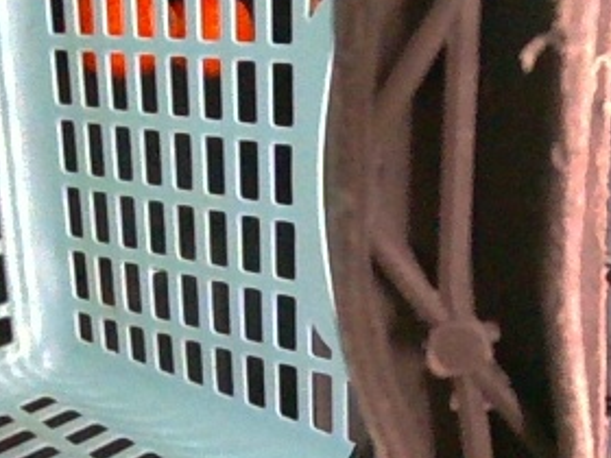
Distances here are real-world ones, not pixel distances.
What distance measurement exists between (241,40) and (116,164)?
82mm

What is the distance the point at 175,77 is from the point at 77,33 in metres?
0.050

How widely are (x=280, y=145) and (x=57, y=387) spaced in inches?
6.36

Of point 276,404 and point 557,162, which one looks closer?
point 557,162

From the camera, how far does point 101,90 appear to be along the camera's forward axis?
35.9cm

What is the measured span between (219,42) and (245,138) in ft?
0.118

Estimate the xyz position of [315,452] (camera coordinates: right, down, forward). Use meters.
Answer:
(0.004, 0.085, 0.331)

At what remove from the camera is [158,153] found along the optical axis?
0.351 m

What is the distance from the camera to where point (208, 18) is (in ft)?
1.068

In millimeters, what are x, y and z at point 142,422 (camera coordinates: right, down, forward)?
(-68, 81, 368)

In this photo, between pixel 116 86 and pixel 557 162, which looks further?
pixel 116 86

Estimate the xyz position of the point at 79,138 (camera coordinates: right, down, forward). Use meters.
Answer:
(-0.093, -0.037, 0.370)

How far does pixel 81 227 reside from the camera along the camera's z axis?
0.382 meters

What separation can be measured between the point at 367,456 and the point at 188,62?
26.5 cm

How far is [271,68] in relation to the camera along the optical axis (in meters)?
0.312

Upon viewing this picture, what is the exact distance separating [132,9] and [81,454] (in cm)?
17.6

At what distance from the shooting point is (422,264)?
7.2 centimetres

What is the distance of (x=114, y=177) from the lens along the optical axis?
1.201 feet

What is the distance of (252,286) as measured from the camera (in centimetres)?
33.7

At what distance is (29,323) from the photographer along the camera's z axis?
39.6 cm
